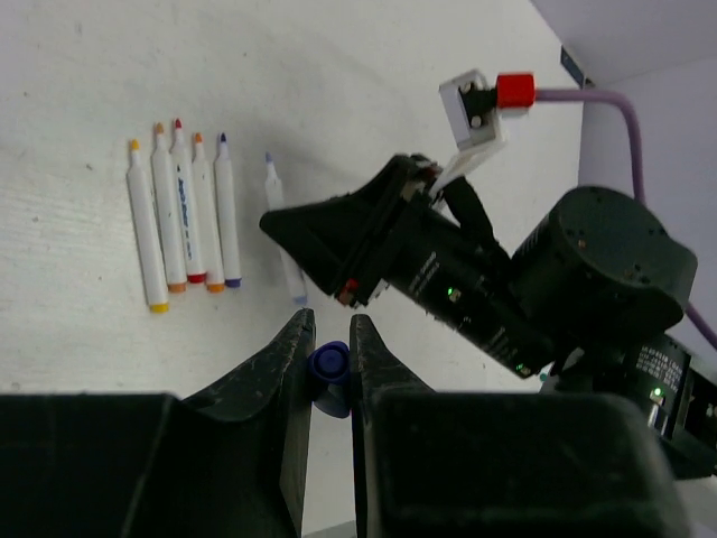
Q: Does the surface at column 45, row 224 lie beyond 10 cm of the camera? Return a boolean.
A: true
